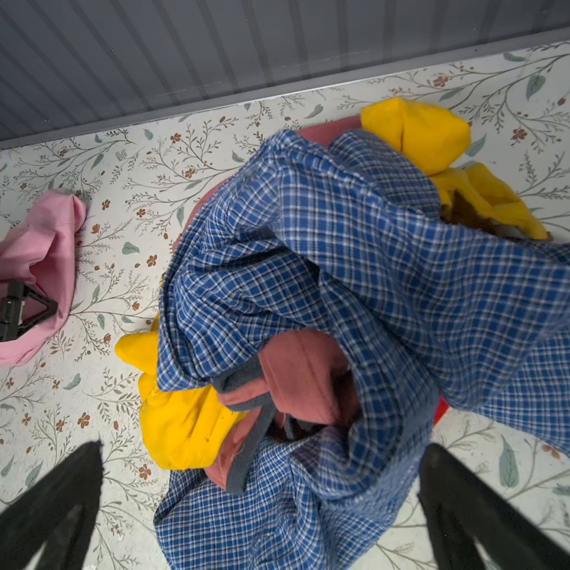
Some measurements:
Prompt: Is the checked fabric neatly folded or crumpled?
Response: It is crumpled and bunched up.

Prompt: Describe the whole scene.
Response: A heap of fabric lies on a white surface printed with leafy sprigs and small flowers, with a large blue and white checked cloth over yellow and dusky pink pieces. A separate pink cloth item with a black buckle-like part sits at the left. A grey ribbed panel runs along the top, and dark, blurry gripper fingers show at the bottom corners.

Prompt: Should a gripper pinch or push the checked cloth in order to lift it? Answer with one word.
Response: Pinch

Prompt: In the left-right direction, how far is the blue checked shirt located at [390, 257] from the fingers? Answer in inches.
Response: 2.3 to the right

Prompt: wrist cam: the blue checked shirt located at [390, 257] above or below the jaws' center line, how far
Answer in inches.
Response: 1.2 up

